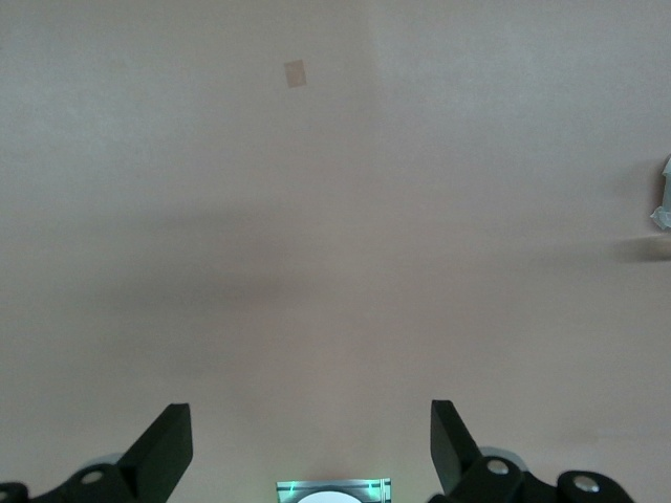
Could you estimate how far pixel 94,66 is from the camera? Tell me briefly. -> The distance between the lens and pixel 94,66 is 50.9 centimetres.
Give me the range from the camera to pixel 11,226. Tell me briefly. -> The camera depth at pixel 11,226 is 56.9 centimetres.
Need depth of pixel 74,292 from the camera. Tell me briefly. -> By my estimate, pixel 74,292 is 59.5 centimetres from the camera.
What's the straight distance from pixel 74,292 over to pixel 238,36? Tell me briefly. -> The estimated distance from pixel 238,36 to pixel 74,292 is 43.2 centimetres.
Looking at this photo, is pixel 238,36 or pixel 515,301 farther from where the picture was taken? Use a full sentence. -> Comparing how far pixel 238,36 and pixel 515,301 are from the camera, the farther is pixel 515,301.
